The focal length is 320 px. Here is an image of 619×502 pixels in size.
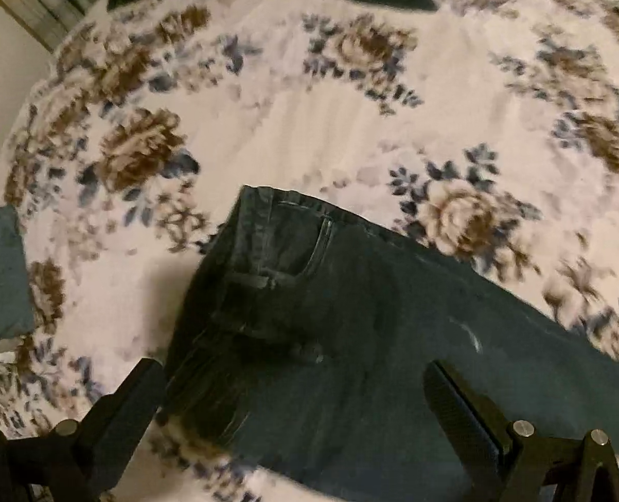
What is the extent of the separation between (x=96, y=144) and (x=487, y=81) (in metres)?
0.70

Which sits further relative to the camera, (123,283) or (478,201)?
(123,283)

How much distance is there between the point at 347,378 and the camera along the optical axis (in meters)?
0.33

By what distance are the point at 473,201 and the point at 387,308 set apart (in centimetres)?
17.8

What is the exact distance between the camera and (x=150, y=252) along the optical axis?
1.362 ft

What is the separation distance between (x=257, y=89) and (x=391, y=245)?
311 millimetres

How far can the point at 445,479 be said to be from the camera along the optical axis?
28.5cm

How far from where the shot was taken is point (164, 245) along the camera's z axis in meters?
0.41

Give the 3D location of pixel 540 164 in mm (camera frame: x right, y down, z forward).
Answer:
(333, -128, 348)

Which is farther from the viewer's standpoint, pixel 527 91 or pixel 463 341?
pixel 527 91

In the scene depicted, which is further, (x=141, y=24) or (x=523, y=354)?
(x=141, y=24)

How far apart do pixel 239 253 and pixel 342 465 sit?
0.29 meters

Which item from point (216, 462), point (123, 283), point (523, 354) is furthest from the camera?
point (123, 283)

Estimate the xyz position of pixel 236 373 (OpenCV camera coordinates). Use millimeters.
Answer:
(-87, 147, 351)

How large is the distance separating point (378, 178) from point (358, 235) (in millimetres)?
82

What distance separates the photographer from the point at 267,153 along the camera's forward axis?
413 mm

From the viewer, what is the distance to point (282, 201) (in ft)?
1.28

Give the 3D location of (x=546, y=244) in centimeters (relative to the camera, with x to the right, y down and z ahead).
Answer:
(31.2, -1.3, 32.7)

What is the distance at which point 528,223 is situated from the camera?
1.105 feet

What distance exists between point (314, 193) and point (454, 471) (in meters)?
0.40

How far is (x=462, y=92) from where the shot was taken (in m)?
0.39

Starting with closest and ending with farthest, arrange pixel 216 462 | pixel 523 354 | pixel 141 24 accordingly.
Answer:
pixel 523 354 → pixel 216 462 → pixel 141 24

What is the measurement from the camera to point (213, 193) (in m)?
0.41
